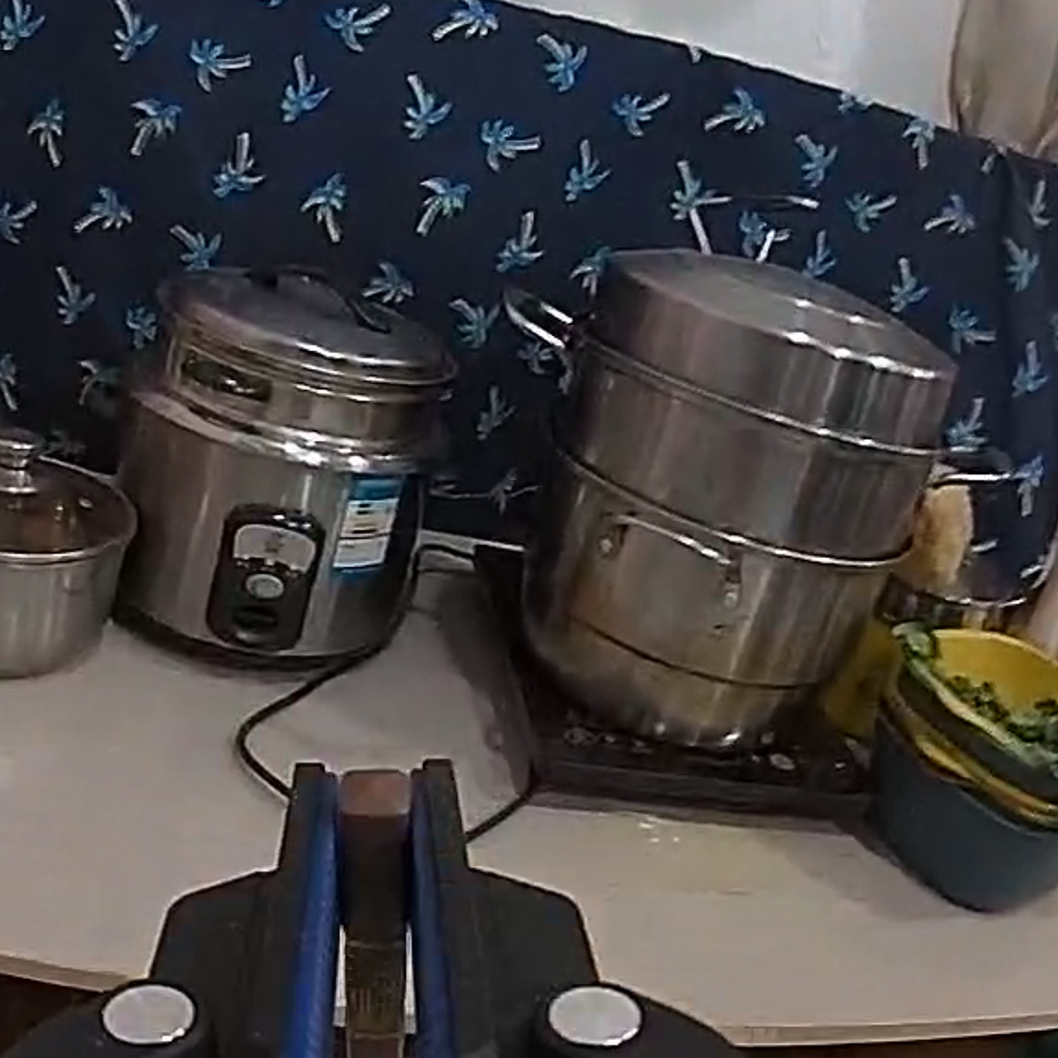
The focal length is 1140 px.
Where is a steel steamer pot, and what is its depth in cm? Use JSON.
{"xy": [754, 429], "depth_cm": 69.4}
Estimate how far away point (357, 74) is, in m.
0.942
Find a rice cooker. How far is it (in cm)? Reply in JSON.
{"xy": [281, 421], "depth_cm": 77.4}
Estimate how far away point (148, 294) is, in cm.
101.9
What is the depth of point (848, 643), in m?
0.784
